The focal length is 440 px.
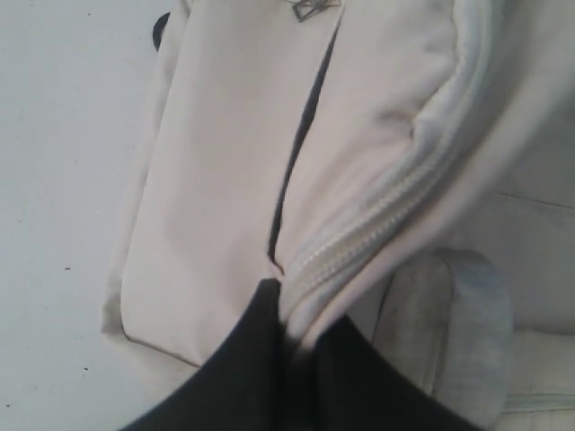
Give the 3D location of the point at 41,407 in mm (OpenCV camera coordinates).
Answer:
(-118, 103, 217)

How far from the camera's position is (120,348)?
22.6 centimetres

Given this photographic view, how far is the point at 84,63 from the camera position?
254mm

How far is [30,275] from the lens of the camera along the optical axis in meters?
0.23

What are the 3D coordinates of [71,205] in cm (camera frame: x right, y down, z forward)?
(-11.4, 0.5, 23.8)

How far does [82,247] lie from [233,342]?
179 mm

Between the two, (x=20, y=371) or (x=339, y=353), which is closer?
(x=339, y=353)

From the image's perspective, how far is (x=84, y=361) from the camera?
0.23 m

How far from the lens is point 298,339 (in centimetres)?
9.1

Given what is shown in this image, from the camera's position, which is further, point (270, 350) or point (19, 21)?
point (19, 21)

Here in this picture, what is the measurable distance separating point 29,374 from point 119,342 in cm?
4.3

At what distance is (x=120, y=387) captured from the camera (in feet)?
0.75

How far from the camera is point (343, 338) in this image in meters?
0.09

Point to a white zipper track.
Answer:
(395, 201)

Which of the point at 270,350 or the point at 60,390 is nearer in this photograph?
the point at 270,350

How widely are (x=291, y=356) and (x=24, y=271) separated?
0.19 metres

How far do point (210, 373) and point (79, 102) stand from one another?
21.8 cm

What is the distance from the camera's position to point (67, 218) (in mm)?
237
